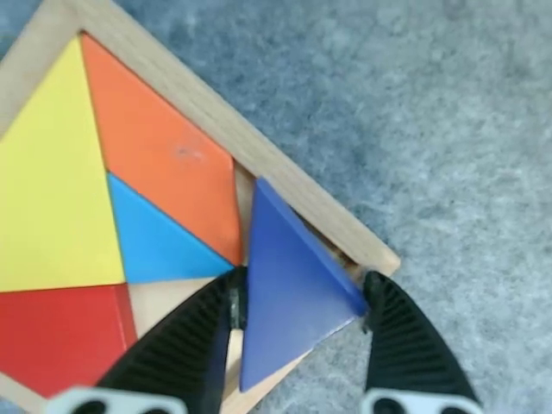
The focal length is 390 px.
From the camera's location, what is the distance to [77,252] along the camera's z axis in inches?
4.59

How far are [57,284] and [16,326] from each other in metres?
0.022

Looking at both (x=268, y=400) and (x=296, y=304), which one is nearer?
(x=296, y=304)

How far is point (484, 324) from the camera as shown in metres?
0.136

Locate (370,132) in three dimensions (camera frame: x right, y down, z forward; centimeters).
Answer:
(2.5, -2.3, 11.7)

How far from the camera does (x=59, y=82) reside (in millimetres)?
102

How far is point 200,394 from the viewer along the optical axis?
79 millimetres

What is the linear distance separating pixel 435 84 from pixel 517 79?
24 mm

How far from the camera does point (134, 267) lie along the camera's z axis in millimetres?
117

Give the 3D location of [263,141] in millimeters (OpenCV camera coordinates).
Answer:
(-6, -19, 109)

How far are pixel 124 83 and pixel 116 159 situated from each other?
0.021 m

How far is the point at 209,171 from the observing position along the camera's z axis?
0.358 ft

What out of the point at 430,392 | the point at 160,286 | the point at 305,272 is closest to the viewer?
the point at 430,392

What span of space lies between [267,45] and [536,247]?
10.7 centimetres

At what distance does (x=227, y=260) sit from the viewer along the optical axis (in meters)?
0.118

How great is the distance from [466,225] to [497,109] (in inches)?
1.44

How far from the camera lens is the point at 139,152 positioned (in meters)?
0.107

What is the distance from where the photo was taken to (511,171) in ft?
0.398

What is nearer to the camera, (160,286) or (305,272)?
(305,272)

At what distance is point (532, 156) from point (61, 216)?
0.467ft

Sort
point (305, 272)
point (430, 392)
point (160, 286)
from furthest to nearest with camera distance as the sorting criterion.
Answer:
point (160, 286) > point (305, 272) > point (430, 392)

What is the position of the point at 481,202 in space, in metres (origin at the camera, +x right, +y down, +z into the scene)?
(0.062, -0.002, 0.124)
